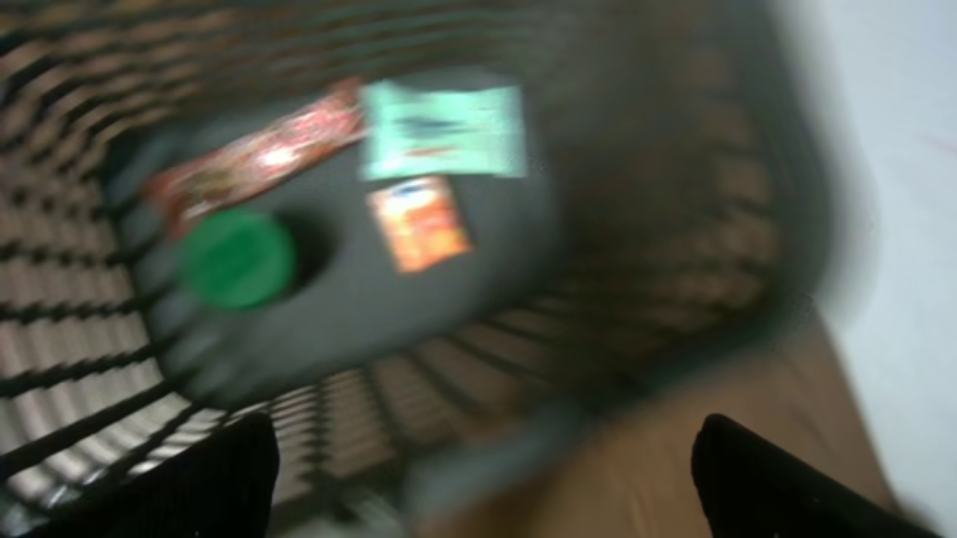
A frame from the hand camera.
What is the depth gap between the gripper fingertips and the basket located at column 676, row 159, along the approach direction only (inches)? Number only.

9.3

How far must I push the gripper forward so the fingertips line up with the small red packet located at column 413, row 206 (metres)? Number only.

0.338

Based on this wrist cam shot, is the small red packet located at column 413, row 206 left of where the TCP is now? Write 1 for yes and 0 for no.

1

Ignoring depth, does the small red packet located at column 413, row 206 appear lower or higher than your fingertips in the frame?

higher

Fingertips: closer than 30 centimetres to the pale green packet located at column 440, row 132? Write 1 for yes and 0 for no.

0

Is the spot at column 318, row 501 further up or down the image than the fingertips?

down

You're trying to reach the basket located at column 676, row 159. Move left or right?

right

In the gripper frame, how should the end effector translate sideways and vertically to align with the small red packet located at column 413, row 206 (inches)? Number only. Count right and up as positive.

-2.4, -2.6

